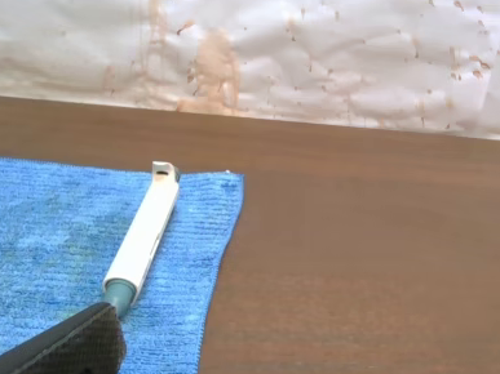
- The cloth at (18, 223) is to the right of the end effector, true?
- No
- Still short of the cloth at (18, 223) after the jaws advance 90 mm straight ahead?
- Yes
